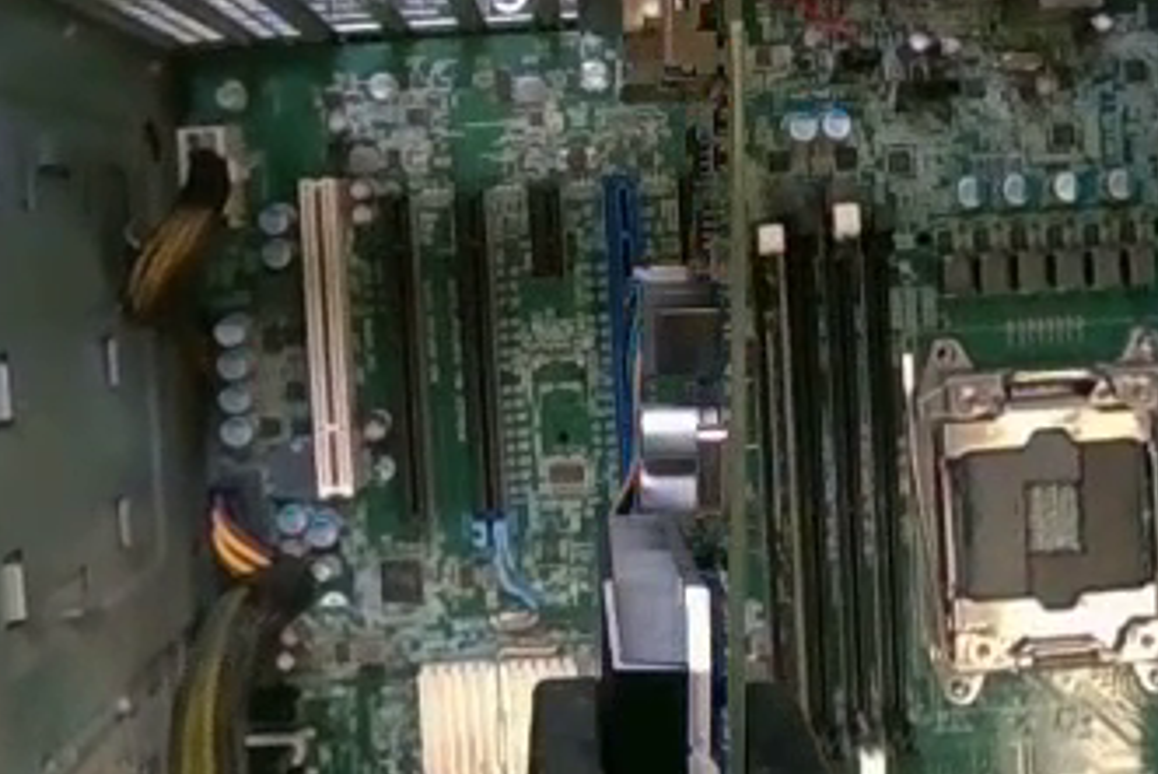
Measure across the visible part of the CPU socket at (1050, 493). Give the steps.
True size ≈ 8.2 cm
Edges: (1042, 369), (1063, 663)
Size in pixels = √((1063 − 1042)² + (663 − 369)²) = 295 px
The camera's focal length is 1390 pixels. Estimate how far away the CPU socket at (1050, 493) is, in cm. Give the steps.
Distance from the camera = focal length × true size ÷ size in pixels = 1390 × 8.2 ÷ 295 = 38.6 cm
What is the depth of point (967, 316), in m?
0.381
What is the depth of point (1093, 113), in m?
0.379
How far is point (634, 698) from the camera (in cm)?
14.1
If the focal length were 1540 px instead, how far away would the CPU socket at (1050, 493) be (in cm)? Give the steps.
Distance from the camera = focal length × true size ÷ size in pixels = 1540 × 8.2 ÷ 295 = 42.8 cm
